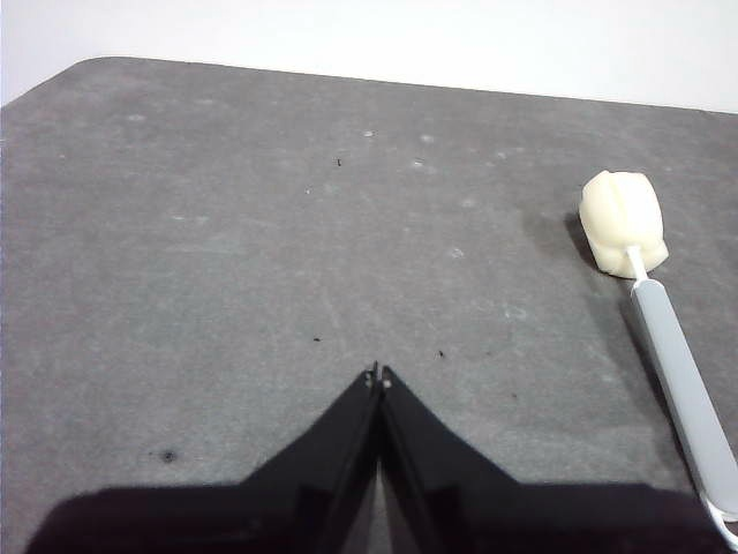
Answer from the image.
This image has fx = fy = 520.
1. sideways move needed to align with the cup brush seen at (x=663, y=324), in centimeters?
right by 16.9 cm
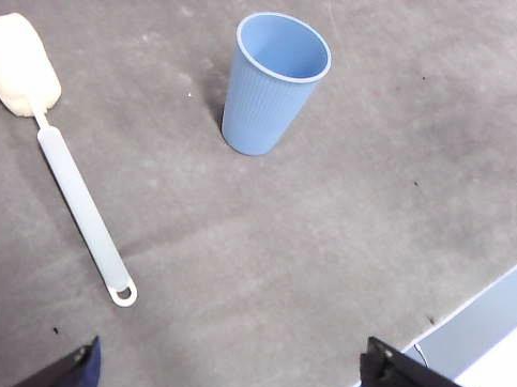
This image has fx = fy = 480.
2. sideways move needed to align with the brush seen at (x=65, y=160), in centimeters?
left by 13.5 cm
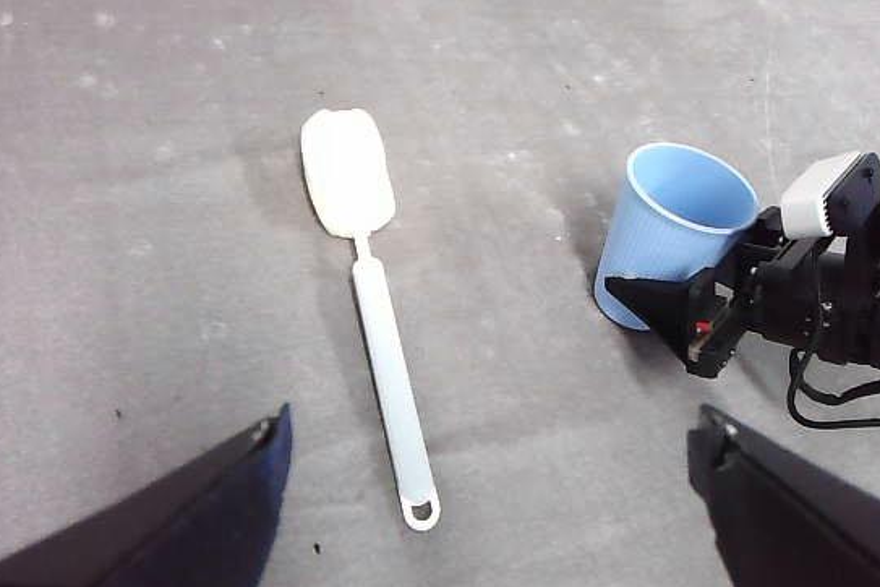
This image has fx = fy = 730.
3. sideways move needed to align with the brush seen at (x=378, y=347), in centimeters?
left by 6.6 cm
